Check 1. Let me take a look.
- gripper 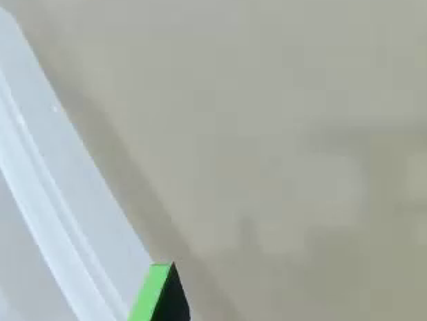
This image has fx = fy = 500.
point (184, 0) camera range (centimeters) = 27.6
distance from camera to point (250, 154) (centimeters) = 26.0
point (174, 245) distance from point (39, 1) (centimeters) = 18.3
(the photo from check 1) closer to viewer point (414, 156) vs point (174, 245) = point (414, 156)
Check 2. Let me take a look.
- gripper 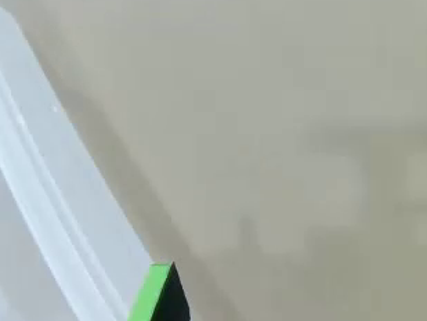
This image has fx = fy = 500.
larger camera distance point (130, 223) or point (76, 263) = point (130, 223)
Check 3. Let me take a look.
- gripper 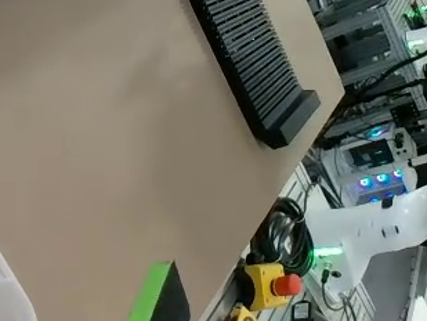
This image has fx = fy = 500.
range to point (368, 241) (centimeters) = 97.8
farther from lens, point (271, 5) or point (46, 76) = point (271, 5)
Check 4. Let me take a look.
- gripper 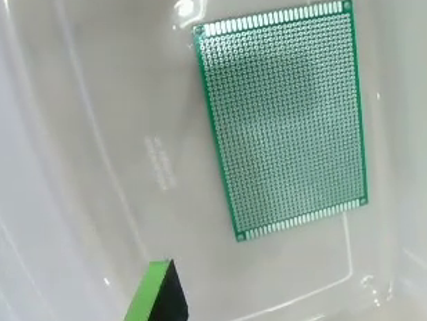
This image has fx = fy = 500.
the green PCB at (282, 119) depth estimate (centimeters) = 25.6
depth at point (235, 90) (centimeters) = 24.6
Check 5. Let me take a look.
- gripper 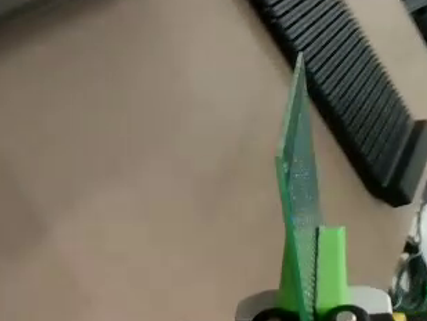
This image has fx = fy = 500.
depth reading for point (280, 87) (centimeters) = 56.0
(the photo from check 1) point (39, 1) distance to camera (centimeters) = 31.3
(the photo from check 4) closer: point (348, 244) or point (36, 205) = point (36, 205)
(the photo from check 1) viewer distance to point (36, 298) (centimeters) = 30.3
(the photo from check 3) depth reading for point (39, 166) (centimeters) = 45.8
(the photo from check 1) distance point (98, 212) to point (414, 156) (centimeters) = 16.0
